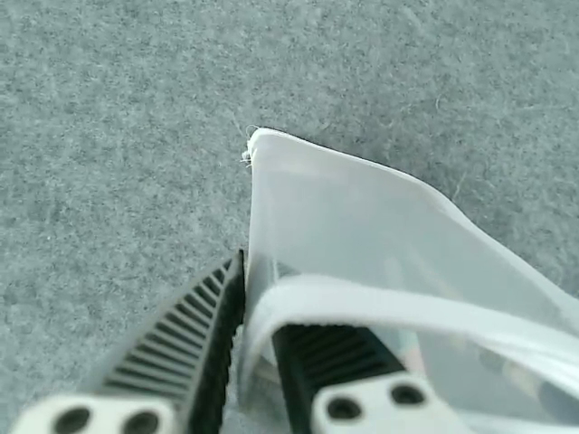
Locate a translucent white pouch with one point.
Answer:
(362, 244)

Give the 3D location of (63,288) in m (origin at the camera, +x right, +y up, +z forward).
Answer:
(-0.147, -0.045, 0.266)

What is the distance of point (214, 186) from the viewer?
293 mm

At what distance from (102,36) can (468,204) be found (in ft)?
0.99

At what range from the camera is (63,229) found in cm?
27.3

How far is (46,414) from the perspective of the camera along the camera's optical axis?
67 mm

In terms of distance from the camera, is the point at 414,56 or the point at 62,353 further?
the point at 414,56

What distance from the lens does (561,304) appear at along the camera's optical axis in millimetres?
301

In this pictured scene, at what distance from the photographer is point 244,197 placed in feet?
0.97

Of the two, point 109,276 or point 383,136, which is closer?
point 109,276

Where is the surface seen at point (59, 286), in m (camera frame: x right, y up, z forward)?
(-0.149, -0.044, 0.266)

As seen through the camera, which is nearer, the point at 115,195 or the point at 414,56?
the point at 115,195

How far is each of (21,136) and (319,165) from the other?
20.8 centimetres

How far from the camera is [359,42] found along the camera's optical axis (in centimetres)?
33.3

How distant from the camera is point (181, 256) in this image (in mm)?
280

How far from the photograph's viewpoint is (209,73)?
1.014 feet

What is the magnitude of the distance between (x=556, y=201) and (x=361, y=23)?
21.4cm

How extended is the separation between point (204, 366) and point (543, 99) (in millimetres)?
377
